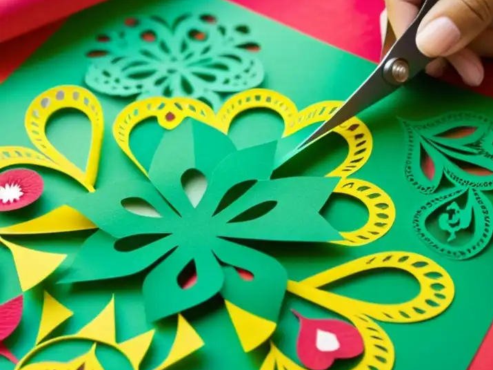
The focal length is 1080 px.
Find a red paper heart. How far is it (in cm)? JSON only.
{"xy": [326, 342], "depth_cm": 47.6}
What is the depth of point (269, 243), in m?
0.517
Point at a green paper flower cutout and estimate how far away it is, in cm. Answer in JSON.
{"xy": [201, 226], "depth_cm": 52.0}
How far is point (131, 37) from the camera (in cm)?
62.5
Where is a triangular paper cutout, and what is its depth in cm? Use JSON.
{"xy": [249, 327], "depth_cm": 48.0}
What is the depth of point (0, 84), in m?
0.601
